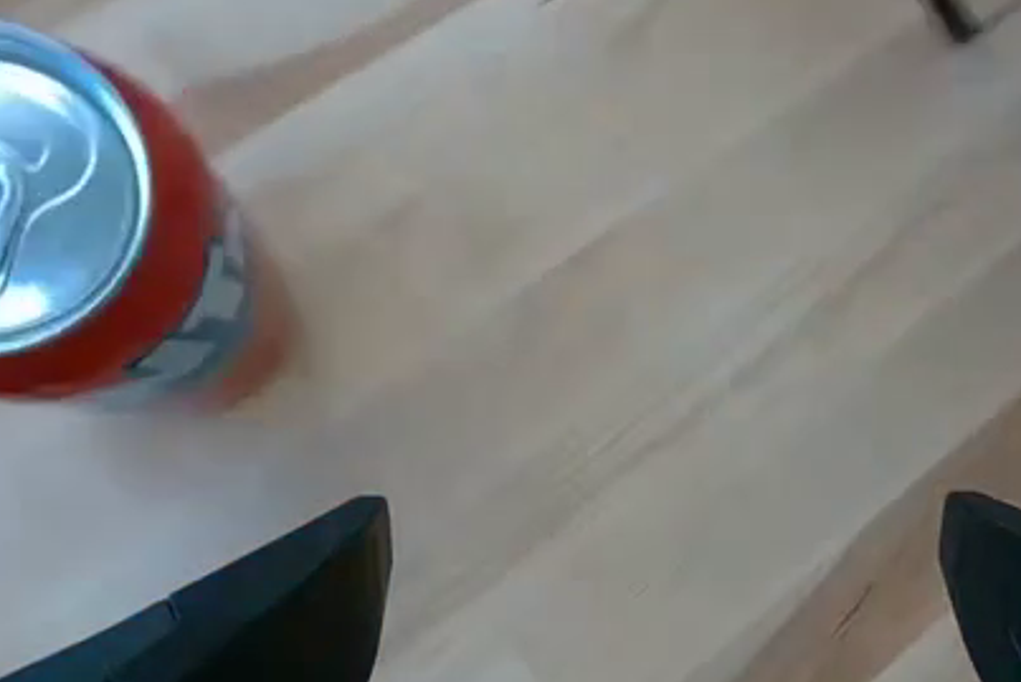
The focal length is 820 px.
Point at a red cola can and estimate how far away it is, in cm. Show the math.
Pixel: (16, 234)
Endpoints: (22, 395), (44, 36)
Size in the image = sqrt((44 - 22)^2 + (395 - 36)^2) = 360 px
True size ≈ 6.0 cm
Distance = focal length * true size / size in the image = 820 * 6.0 / 360 = 13.7 cm
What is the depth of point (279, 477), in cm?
25.1
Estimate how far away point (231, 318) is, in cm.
19.0
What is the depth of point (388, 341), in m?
0.26
